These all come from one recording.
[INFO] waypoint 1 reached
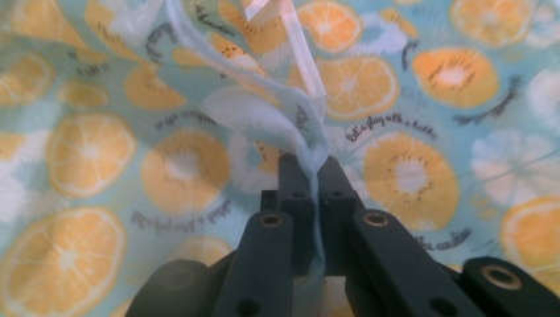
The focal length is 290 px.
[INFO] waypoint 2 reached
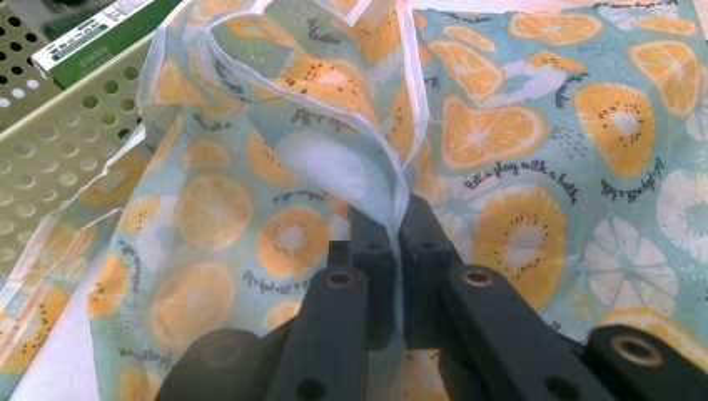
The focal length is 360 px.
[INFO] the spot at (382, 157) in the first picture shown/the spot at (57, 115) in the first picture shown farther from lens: the spot at (57, 115) in the first picture shown
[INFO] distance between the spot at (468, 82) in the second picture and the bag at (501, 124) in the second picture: 3 cm
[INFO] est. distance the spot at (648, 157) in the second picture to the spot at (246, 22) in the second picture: 20 cm
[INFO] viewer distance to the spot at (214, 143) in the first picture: 15 cm
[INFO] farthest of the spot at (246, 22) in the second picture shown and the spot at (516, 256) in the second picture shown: the spot at (516, 256) in the second picture shown
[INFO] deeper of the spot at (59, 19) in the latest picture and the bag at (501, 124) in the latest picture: the spot at (59, 19) in the latest picture
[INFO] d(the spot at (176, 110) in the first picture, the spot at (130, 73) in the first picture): 4 cm
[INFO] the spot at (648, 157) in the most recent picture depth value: 18 cm
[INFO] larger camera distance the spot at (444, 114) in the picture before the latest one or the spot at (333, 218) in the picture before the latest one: the spot at (444, 114) in the picture before the latest one
